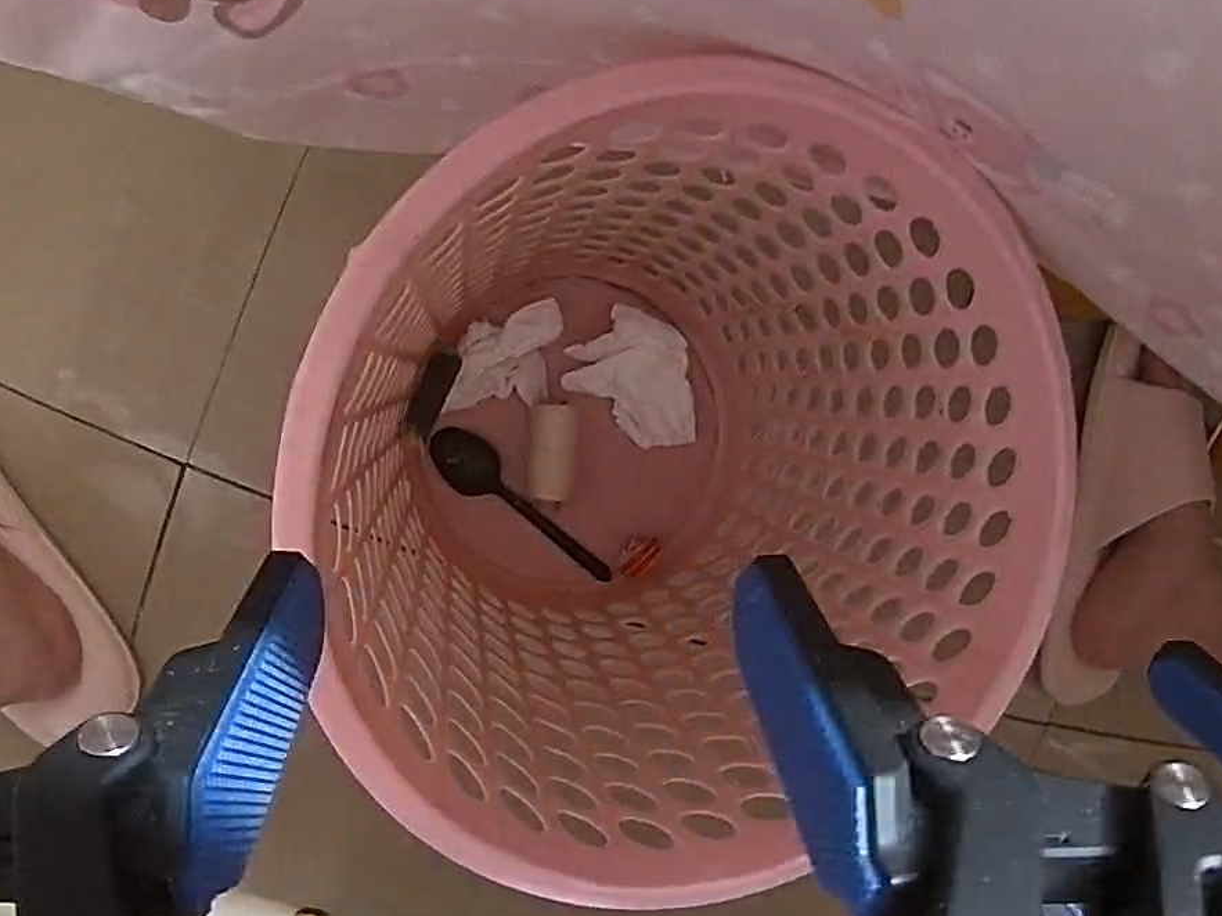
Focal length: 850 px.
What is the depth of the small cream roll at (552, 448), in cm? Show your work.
Real size ≈ 5.3 cm
Endpoints: (552, 401), (552, 507)
Size in pixels = 507 - 401 = 106 px
Distance from the camera = focal length · real size / size in pixels = 850 · 5.3 / 106 = 42.5 cm
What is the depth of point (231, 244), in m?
0.40
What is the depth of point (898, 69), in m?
0.17
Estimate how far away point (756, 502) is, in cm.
40.2
